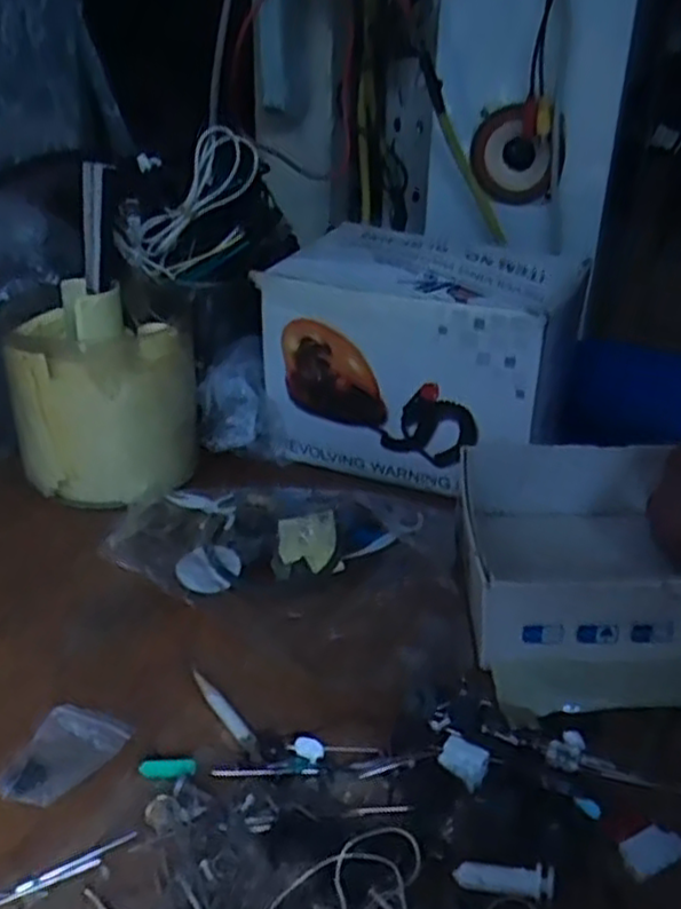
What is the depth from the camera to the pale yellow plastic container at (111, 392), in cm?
56.0
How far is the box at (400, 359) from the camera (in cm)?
60.6
